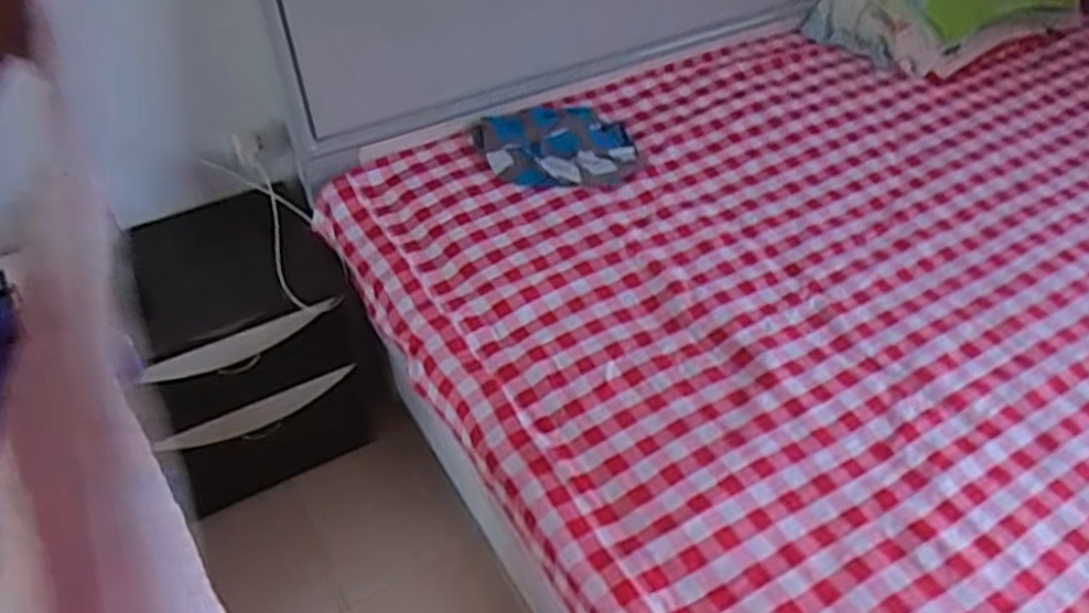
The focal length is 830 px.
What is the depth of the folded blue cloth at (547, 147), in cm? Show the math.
Endpoints: (477, 148), (635, 145)
True size ≈ 27.6 cm
Size in pixels = √((635 − 477)² + (148 − 145)²) = 158 px
Depth = focal length × true size ÷ size in pixels = 830 × 27.6 ÷ 158 = 145.0 cm
